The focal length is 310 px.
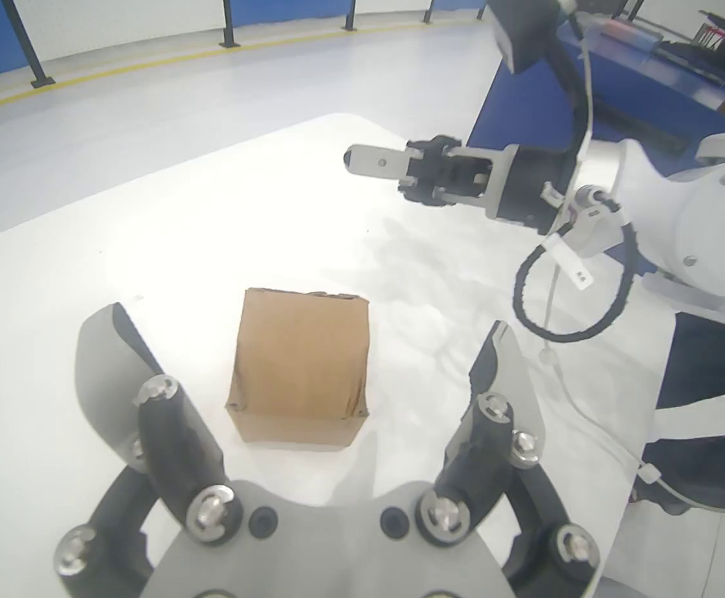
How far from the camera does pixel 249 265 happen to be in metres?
0.320

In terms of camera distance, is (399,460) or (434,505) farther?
(399,460)

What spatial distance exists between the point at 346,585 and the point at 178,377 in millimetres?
237

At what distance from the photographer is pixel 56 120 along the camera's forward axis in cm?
164.7

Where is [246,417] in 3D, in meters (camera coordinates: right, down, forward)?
(-0.064, 0.066, 0.165)

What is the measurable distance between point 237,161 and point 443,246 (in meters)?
0.312

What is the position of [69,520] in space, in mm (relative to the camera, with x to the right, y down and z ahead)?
(-186, 142, 165)

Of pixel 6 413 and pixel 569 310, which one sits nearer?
pixel 6 413

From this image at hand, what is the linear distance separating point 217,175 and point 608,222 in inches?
16.63

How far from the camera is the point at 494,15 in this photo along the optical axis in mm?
187

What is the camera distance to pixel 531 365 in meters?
0.305

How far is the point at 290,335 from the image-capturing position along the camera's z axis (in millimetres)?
171

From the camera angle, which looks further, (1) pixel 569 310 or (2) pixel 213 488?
(1) pixel 569 310

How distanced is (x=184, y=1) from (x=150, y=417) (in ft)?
10.461

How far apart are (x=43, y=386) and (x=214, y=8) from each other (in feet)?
10.448

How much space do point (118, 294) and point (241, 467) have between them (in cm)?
20.1

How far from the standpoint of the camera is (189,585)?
0.046 metres

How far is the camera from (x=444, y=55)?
10.278ft

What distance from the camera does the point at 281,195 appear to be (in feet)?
1.315

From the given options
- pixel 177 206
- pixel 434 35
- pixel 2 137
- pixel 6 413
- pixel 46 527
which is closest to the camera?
pixel 46 527

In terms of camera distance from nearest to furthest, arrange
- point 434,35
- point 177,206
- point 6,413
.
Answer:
point 6,413
point 177,206
point 434,35

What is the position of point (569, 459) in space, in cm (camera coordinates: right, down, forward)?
(16.9, 13.0, 25.5)

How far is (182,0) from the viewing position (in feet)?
6.622
